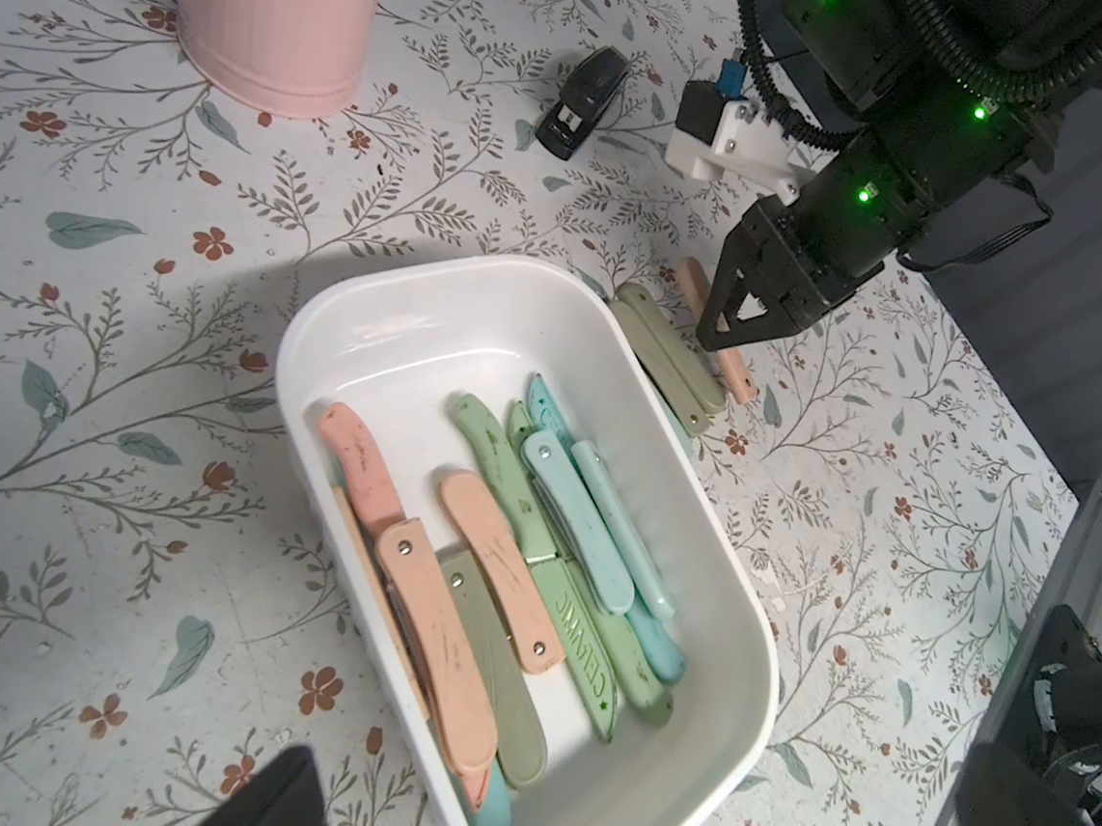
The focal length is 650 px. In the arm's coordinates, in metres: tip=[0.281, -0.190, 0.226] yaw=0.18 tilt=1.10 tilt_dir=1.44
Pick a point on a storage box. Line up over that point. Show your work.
Storage box: pixel (756, 633)
Where the gripper would land: (358, 809)
Gap right in the image ≈ 0.155 m
Gap up in the image ≈ 0.068 m
Image right, in the arm's axes = (cos(yaw), sin(yaw)) = (cos(0.18), sin(0.18)) = (0.984, 0.179)
Image up, in the arm's axes = (-sin(yaw), cos(yaw)) = (-0.179, 0.984)
Move = gap right · image right + gap up · image up = 0.155 · (0.984, 0.179) + 0.068 · (-0.179, 0.984) = (0.140, 0.095) m
New position = tip + move = (0.281, -0.190) + (0.140, 0.095) = (0.421, -0.095) m
Distance to move = √(0.140² + 0.095²) = 0.169 m
Lined up already (within 0.02 m)? 0.169 ≥ 0.02, so no
